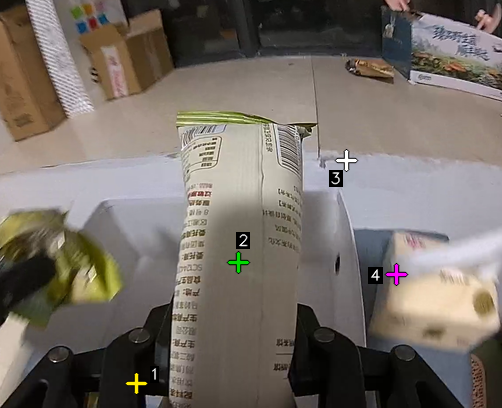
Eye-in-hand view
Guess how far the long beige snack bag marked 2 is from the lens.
3.1 in

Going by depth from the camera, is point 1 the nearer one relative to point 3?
Yes

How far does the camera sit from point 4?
7.9 in

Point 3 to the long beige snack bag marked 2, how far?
10.2 in

